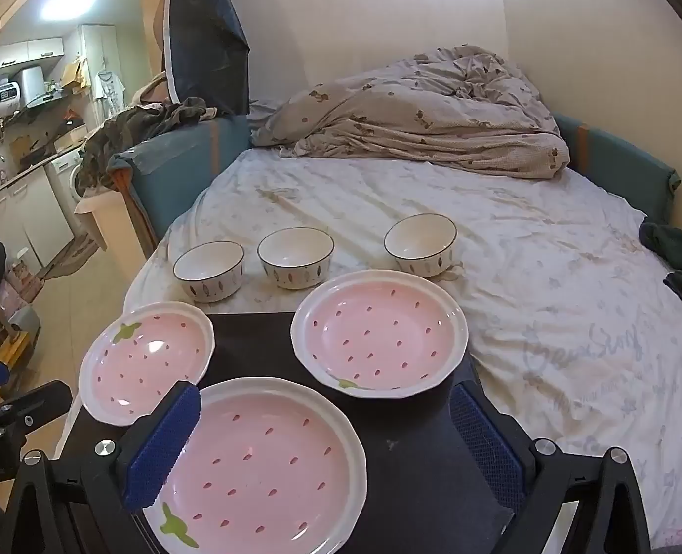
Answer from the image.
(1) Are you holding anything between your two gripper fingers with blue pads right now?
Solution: No, nothing is gripped between the fingers.
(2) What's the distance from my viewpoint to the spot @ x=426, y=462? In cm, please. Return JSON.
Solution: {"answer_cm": 22.5}
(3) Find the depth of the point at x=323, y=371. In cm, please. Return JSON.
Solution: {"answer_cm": 29.4}
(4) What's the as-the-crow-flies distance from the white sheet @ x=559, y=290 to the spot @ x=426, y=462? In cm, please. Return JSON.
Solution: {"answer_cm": 33.5}
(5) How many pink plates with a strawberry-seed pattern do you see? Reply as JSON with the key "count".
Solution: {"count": 3}
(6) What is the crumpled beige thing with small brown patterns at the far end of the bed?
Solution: It is a rumpled duvet.
